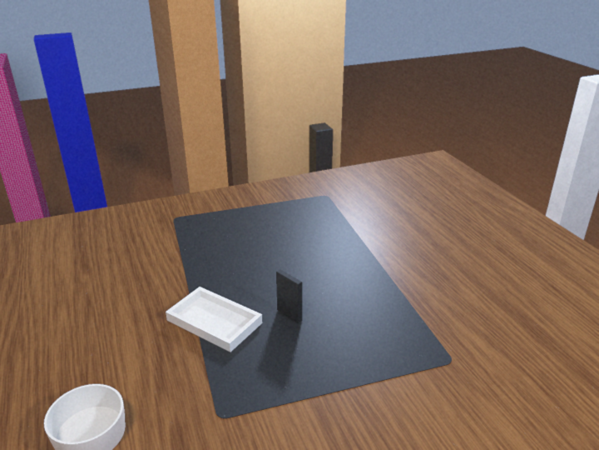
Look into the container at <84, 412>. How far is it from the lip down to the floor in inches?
1.4
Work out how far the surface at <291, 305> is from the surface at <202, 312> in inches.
5.9
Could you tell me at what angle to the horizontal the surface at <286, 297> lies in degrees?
90
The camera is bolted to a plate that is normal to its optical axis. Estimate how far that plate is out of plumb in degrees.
30
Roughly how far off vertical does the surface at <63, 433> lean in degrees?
89
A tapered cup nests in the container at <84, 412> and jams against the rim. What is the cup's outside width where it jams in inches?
3.5
